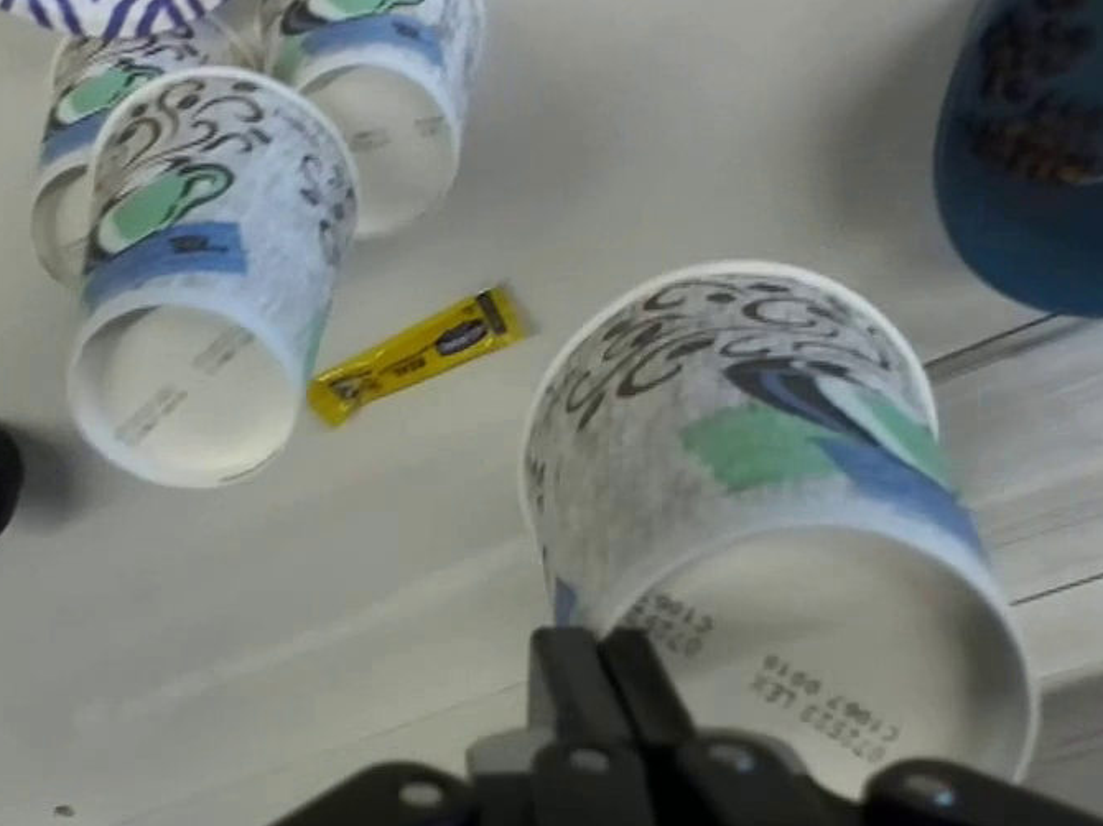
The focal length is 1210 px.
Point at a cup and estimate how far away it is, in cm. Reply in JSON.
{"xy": [221, 178], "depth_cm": 33.2}
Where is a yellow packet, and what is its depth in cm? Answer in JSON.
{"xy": [478, 326], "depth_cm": 55.9}
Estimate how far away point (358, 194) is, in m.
0.397
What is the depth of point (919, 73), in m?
0.486
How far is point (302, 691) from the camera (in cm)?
74.5
